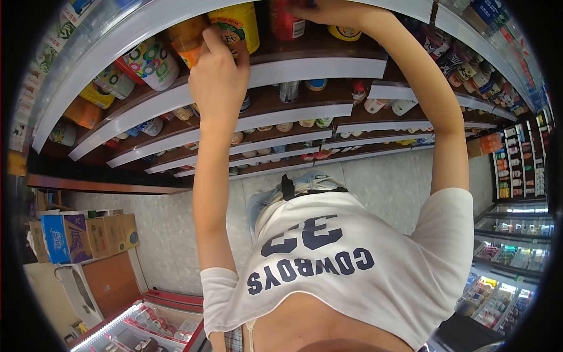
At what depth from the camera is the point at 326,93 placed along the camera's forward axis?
45.0 cm

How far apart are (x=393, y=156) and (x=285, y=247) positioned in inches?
64.11

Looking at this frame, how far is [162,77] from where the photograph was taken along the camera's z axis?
8.23 inches

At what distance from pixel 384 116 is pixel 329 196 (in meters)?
0.562

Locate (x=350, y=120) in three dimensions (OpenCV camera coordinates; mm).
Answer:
(277, -228, 688)

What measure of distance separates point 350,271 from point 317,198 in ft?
0.660

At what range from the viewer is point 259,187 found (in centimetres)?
148.4

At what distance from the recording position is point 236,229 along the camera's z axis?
149.0 centimetres

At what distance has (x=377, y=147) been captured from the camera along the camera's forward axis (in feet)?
4.351

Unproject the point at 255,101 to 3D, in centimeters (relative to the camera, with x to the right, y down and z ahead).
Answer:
(-7.4, -19.1, 43.7)

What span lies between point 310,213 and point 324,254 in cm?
12.3

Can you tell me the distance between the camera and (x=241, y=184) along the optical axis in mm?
1453

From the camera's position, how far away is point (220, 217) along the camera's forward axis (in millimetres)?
301

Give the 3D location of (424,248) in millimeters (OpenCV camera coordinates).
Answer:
(164, 86, 149)

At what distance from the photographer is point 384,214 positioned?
56.60 inches

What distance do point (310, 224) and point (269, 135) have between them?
497 millimetres

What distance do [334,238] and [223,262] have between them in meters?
0.189

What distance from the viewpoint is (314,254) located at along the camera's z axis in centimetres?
22.5
